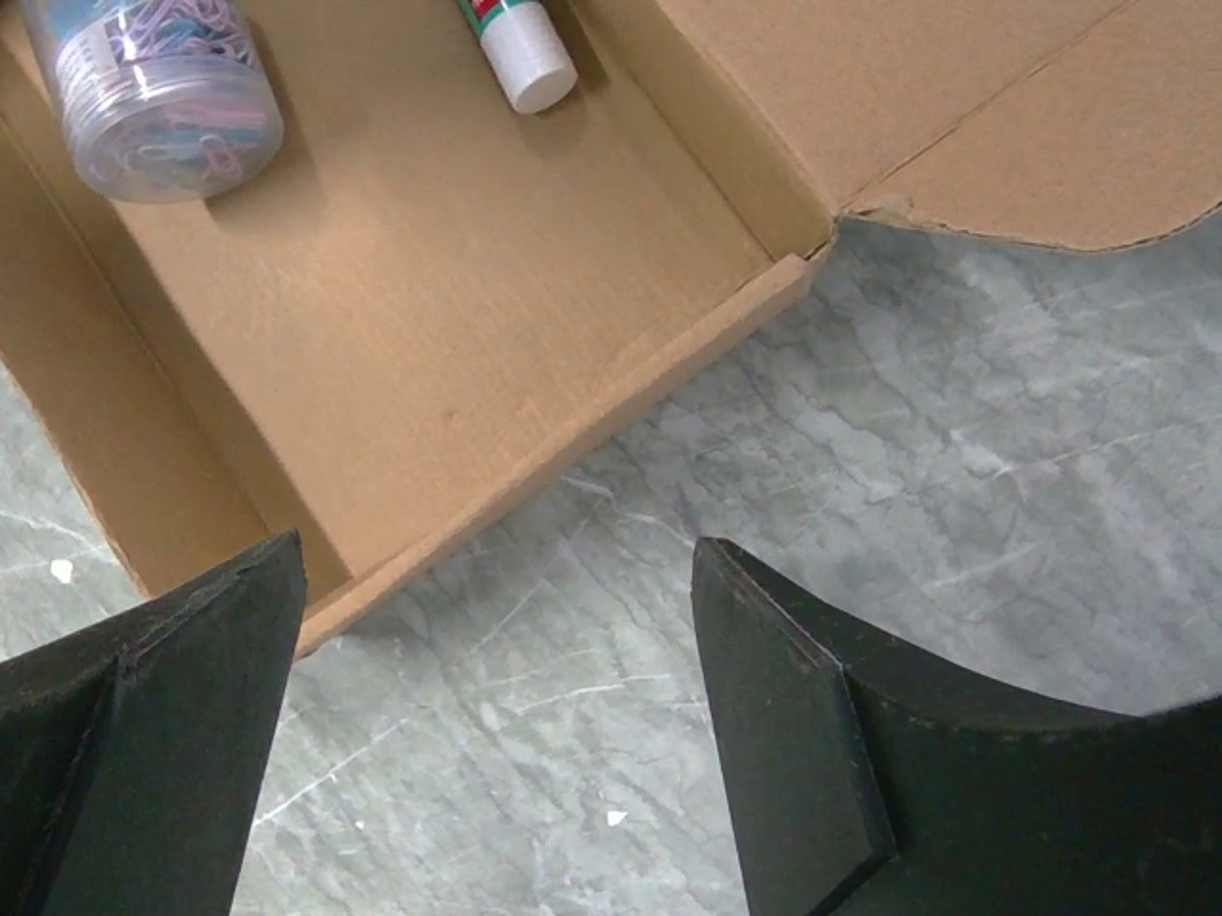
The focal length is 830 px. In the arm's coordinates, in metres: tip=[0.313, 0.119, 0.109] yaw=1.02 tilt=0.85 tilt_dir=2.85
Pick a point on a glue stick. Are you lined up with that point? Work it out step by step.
Glue stick: pixel (551, 81)
Spot straight below the gripper: (609, 498)
Offset right in the picture ≈ -0.012 m
Offset up in the picture ≈ 0.115 m
Picture right, in the arm's axes = (cos(yaw), sin(yaw)) = (cos(1.02), sin(1.02)) = (0.523, 0.852)
Picture up, in the arm's axes = (-sin(yaw), cos(yaw)) = (-0.852, 0.523)
Move = offset right × picture right + offset up × picture up = -0.012 × (0.523, 0.852) + 0.115 × (-0.852, 0.523) = (-0.104, 0.050) m
New position = tip + move = (0.313, 0.119) + (-0.104, 0.050) = (0.209, 0.169) m
Length of the move = √((-0.104)² + 0.050²) = 0.115 m
Lined up (within 0.02 m)? 0.115 ≥ 0.02, so no
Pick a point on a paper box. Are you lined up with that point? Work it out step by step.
Paper box: pixel (331, 352)
Spot straight below the gripper: (609, 498)
Offset right in the picture ≈ -0.090 m
Offset up in the picture ≈ 0.045 m
Picture right, in the arm's axes = (cos(yaw), sin(yaw)) = (cos(1.02), sin(1.02)) = (0.523, 0.852)
Picture up, in the arm's axes = (-sin(yaw), cos(yaw)) = (-0.852, 0.523)
Move = offset right × picture right + offset up × picture up = -0.090 × (0.523, 0.852) + 0.045 × (-0.852, 0.523) = (-0.085, -0.053) m
New position = tip + move = (0.313, 0.119) + (-0.085, -0.053) = (0.228, 0.066) m
Length of the move = √((-0.085)² + (-0.053)²) = 0.100 m
Lined up (within 0.02 m)? 0.100 ≥ 0.02, so no
